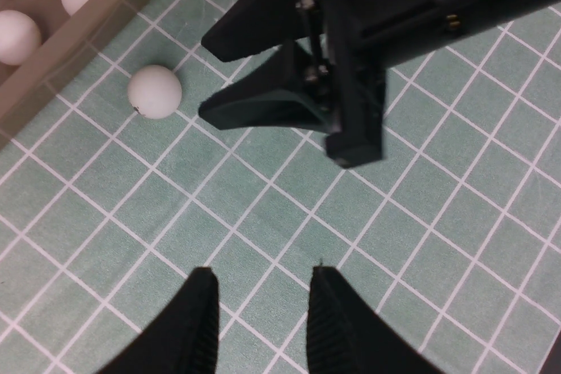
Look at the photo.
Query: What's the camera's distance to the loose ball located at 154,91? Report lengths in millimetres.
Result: Around 368 mm.
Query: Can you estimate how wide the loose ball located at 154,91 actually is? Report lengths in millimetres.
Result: I'd estimate 39 mm.
